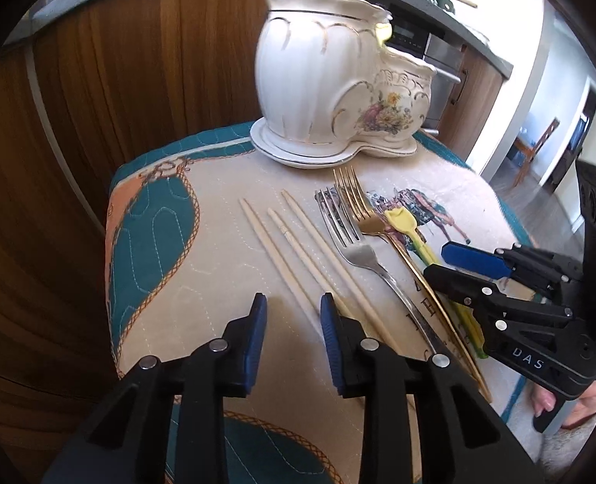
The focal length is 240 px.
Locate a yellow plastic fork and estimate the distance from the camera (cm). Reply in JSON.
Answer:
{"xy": [402, 223], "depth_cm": 17.6}

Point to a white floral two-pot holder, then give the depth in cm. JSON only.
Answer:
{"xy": [333, 89], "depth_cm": 12.9}

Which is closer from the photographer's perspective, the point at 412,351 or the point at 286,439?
the point at 286,439

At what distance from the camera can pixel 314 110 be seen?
144 mm

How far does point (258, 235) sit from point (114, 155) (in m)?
0.416

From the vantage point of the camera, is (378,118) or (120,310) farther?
(378,118)

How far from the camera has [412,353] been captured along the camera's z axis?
117 mm

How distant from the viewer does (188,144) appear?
20.4 centimetres

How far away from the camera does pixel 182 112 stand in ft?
1.158

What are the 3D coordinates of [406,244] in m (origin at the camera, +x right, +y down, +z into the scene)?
(0.083, 0.002, 0.167)

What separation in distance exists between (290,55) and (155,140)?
1.250 ft

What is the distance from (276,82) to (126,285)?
6.52 inches

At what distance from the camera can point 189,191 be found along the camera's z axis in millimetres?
168

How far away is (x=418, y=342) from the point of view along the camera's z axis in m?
0.122

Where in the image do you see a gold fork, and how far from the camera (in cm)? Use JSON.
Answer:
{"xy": [355, 207], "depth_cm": 18.1}

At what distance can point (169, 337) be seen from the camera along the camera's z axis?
107mm

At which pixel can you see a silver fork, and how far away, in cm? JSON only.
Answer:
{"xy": [355, 253], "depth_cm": 15.6}

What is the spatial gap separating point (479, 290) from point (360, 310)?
75 mm

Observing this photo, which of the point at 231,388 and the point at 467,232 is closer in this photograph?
the point at 231,388

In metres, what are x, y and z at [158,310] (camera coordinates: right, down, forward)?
(-0.079, 0.039, 0.114)

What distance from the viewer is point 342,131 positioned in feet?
0.551
